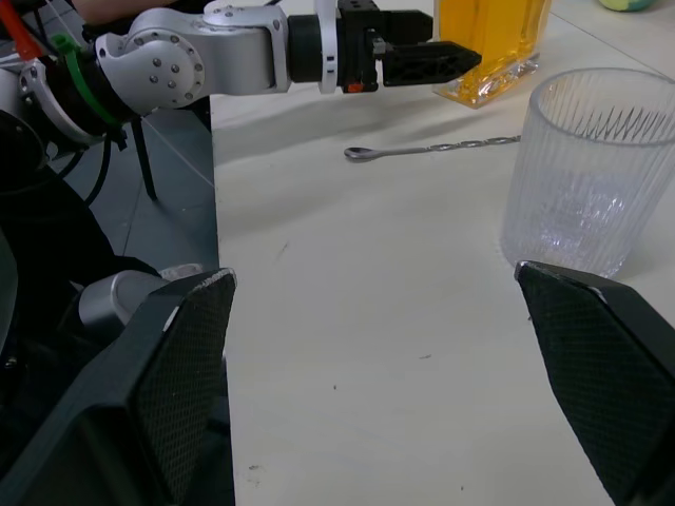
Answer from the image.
Input: Determine whether the spot at (478, 131) is positioned farther from the camera than the spot at (374, 362).
Output: yep
Input: Is it the spot at (303, 490) or the spot at (583, 314) that's closer to the camera? Tell me briefly.
Output: The spot at (583, 314) is closer.
Input: Going by depth from the camera, is the spot at (639, 446) the nearer one relative to the spot at (622, 53)?
Output: yep
Input: Camera-to-spot at (277, 441) range? Tell me briefly.
Output: The camera is 18.9 centimeters from the spot at (277, 441).
